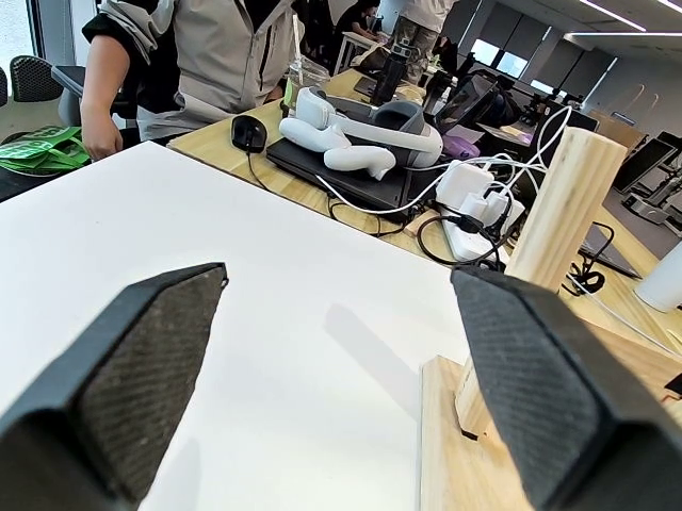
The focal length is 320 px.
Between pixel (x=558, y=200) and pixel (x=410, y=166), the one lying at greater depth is pixel (x=410, y=166).
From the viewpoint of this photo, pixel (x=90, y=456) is 5.0 cm away.
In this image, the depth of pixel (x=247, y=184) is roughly 44.9 cm.
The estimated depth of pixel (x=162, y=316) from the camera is 6.6 cm.
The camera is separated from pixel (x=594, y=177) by 14.5 cm.
